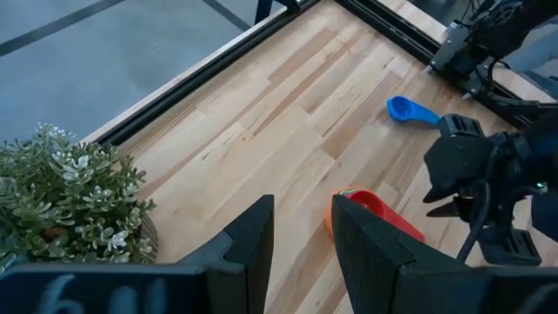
wrist view, how much up or down to line the jaws with the plant seen at (72, 210)? A rough figure will do.
Answer:
down by 0.05m
How far forward of the tool tip is the plant seen at (72, 210), along the tool axis? A rough figure will do.
Answer:
0.09m
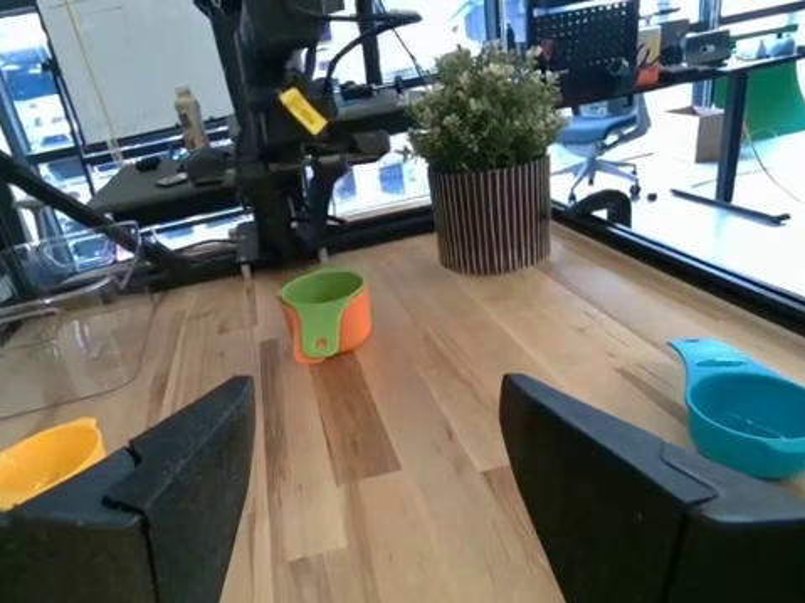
wrist view, how much up or down to line the jaws with the yellow cup seen at (56, 454)? A rough figure will do.
Answer:
down by 0.18m
How far forward of the tool tip is the yellow cup seen at (56, 454), along the tool axis? A rough figure will do.
Answer:
0.23m
